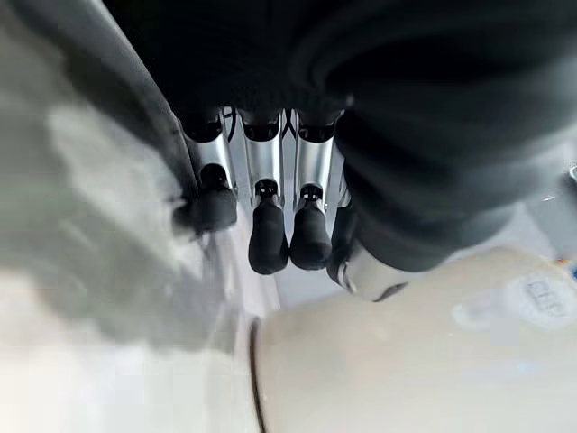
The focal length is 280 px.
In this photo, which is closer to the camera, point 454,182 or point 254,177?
point 454,182

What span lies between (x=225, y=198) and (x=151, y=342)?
0.198 feet

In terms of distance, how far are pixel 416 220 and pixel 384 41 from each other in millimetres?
38

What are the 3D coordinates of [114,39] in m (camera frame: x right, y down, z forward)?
(-0.060, -0.066, 0.093)

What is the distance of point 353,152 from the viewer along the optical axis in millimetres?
67

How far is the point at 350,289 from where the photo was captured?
10.9 cm

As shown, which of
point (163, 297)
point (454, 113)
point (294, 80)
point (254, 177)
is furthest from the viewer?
point (254, 177)

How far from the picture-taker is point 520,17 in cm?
3.7

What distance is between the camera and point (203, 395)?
0.328 ft

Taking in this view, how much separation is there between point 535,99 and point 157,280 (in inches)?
3.83

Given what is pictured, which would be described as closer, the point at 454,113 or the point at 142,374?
the point at 454,113

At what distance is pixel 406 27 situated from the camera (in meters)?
0.042

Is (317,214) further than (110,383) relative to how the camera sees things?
Yes

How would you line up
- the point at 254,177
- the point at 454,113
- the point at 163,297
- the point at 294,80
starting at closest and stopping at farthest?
the point at 454,113
the point at 294,80
the point at 163,297
the point at 254,177

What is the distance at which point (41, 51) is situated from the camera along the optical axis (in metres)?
0.061

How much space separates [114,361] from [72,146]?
50mm

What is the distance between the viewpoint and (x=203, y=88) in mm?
73

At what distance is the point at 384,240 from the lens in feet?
0.254

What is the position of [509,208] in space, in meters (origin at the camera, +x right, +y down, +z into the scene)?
(0.047, -0.006, 0.061)

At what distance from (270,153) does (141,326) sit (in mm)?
88

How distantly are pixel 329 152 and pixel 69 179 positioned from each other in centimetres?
9.7

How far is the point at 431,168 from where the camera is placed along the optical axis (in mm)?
56

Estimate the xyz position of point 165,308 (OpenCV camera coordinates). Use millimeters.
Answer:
(-40, 23, 88)
